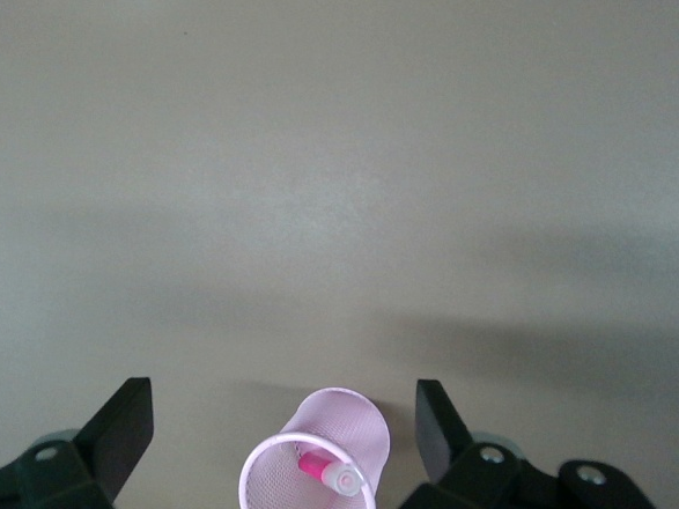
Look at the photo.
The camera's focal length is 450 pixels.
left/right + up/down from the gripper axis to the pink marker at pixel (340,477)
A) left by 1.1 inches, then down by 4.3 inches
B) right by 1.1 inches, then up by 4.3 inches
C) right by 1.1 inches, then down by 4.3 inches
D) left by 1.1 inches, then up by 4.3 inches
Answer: C)
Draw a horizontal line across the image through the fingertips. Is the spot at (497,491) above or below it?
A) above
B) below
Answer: B)
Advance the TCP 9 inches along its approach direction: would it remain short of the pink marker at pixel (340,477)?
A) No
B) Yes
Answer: A)
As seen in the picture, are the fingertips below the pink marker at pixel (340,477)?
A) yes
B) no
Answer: B)
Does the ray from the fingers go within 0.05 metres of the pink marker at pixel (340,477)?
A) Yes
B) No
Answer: B)
